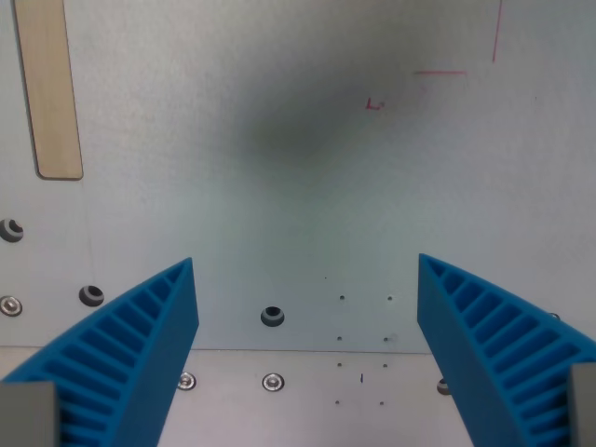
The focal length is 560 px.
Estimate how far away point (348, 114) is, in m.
0.37
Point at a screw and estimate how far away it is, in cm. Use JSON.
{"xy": [272, 383], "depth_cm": 43.8}
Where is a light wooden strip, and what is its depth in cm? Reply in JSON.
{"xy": [50, 88], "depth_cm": 36.3}
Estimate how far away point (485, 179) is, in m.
0.39
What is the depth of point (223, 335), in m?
0.43
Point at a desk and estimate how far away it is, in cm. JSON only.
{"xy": [278, 205], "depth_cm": 39.4}
